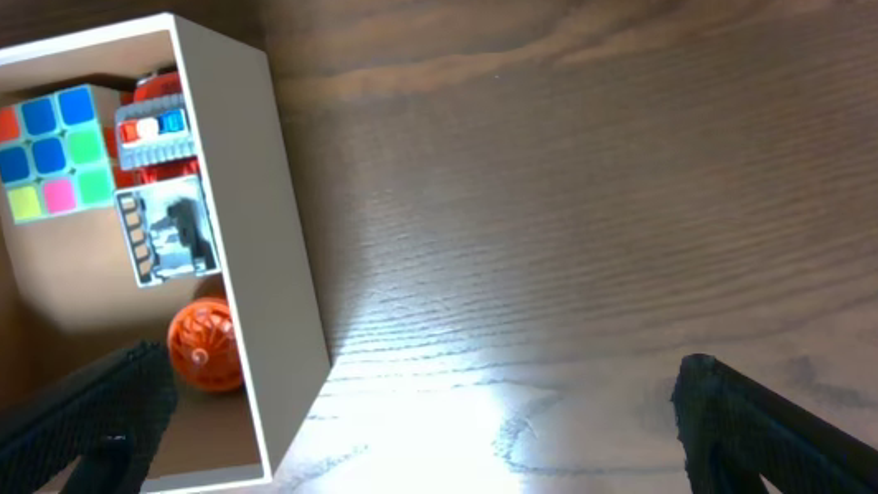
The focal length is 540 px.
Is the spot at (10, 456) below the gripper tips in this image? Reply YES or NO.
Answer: YES
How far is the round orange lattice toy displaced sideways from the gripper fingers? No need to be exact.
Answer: 11 cm left
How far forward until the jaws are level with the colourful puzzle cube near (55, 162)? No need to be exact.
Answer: 16 cm
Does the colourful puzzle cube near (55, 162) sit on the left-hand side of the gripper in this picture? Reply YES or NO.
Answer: YES
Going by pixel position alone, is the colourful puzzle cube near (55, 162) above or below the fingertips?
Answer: above
